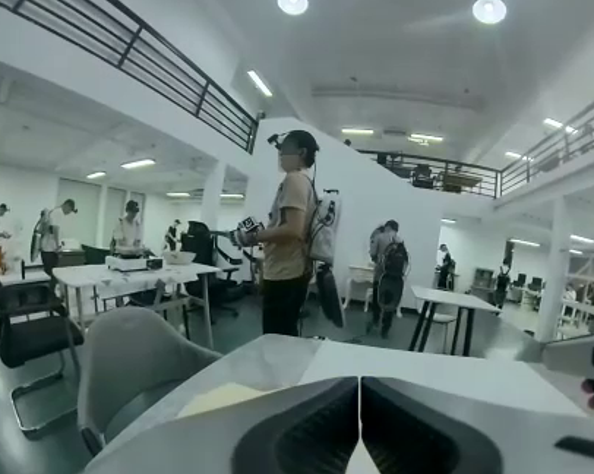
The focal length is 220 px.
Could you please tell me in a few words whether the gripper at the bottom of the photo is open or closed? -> Closed, or very nearly so
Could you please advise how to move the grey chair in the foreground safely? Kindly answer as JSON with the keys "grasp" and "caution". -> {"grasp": "Hold the top edge of the backrest firmly", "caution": "Move it slowly and avoid bumping the nearby tables"}
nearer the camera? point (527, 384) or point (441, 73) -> point (527, 384)
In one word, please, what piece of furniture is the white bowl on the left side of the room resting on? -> Table
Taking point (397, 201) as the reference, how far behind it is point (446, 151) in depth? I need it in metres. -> about 3.23 m
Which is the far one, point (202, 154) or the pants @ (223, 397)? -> point (202, 154)
